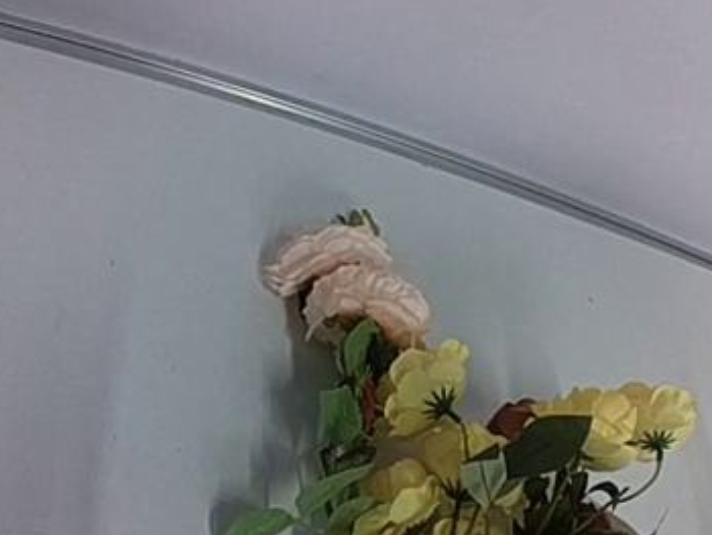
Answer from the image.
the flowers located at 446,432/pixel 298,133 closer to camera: the flowers located at 446,432
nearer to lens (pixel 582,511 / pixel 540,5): pixel 582,511
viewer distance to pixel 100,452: 33.8 cm
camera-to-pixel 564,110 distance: 60.7 cm
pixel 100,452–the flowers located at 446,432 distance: 18.5 cm
